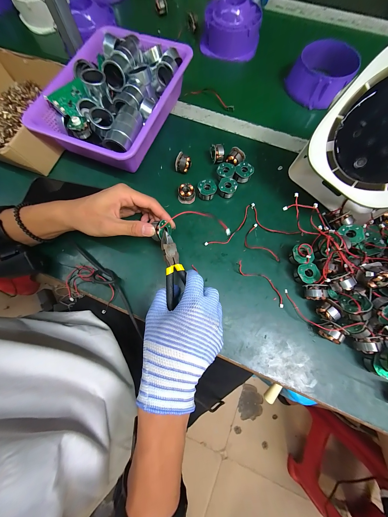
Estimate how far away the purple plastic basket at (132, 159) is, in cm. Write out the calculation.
Edge pixels: (144, 33), (74, 153)
Physical size ≈ 26.0 cm
Apparent size = √((144 - 74)² + (153 - 33)²) = 139 px
Focal length ≈ 180 px
Distance from the camera = focal length × physical size / apparent size = 180 × 26.0 / 139 = 33.7 cm
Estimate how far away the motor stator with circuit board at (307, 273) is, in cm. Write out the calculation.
Edge pixels: (294, 273), (320, 273)
Physical size ≈ 4.1 cm
Apparent size = 320 - 294 = 26 px
Distance from the camera = focal length × physical size / apparent size = 180 × 4.1 / 26 = 28.4 cm
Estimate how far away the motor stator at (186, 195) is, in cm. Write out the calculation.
Edge pixels: (186, 183), (186, 204)
Physical size ≈ 3.8 cm
Apparent size = 204 - 183 = 21 px
Distance from the camera = focal length × physical size / apparent size = 180 × 3.8 / 21 = 32.6 cm
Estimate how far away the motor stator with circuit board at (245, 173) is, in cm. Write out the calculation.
Edge pixels: (244, 161), (244, 183)
Physical size ≈ 4.0 cm
Apparent size = 183 - 161 = 22 px
Distance from the camera = focal length × physical size / apparent size = 180 × 4.0 / 22 = 32.7 cm
